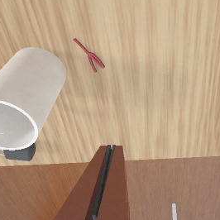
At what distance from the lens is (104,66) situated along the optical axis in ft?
1.112

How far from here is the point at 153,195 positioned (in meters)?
2.062

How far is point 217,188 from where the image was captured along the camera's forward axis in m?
1.924

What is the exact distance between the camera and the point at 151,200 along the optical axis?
83.13 inches

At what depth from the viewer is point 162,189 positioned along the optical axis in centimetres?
200.0

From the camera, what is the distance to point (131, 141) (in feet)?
1.411

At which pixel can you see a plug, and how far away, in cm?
(18, 154), 43.6 cm

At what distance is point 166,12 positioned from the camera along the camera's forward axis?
0.282 meters

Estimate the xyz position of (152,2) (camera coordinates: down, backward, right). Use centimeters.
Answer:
(-12.6, -27.7, 5.0)

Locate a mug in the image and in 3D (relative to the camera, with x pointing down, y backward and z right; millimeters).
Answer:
(22, 91), at (-20, -272, -85)

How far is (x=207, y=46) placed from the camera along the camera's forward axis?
301mm
